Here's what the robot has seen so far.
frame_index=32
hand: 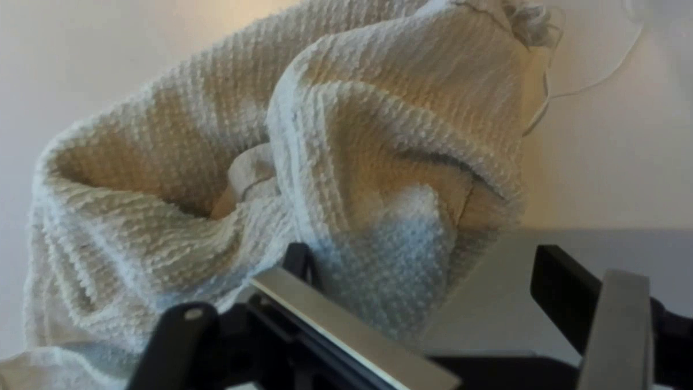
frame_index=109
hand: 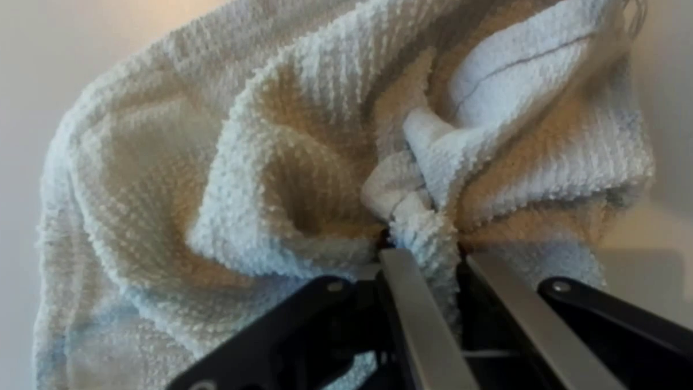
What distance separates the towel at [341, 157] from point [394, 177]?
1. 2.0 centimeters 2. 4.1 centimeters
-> 1
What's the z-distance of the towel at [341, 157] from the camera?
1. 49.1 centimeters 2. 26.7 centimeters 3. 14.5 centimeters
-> 3
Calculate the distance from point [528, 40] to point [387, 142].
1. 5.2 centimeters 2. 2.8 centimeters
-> 1
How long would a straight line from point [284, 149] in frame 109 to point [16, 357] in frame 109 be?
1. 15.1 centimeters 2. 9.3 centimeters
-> 1
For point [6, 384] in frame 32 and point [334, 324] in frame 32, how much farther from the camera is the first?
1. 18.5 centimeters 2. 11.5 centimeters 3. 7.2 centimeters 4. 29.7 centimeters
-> 2
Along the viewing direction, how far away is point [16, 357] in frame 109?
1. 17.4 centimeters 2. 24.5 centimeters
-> 1
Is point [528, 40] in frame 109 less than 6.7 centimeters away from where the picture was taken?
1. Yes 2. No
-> 2
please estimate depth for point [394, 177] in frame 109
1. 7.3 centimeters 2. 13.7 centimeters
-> 2
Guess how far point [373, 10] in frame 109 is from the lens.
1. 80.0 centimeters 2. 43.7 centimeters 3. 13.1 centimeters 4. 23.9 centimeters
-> 3
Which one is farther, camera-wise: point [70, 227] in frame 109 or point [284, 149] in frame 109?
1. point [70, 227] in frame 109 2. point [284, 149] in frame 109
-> 1
